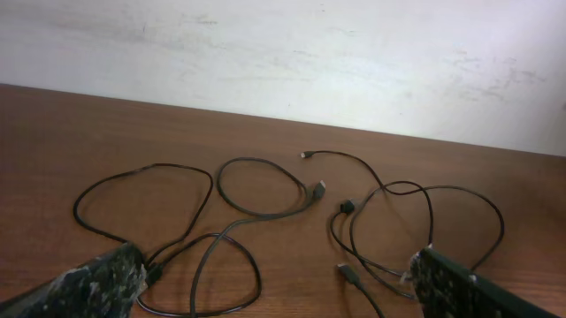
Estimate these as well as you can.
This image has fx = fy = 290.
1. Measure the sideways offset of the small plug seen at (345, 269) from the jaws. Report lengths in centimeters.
6.7 centimeters to the right.
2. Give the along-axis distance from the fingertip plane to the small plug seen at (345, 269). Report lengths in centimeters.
15.4 centimeters.
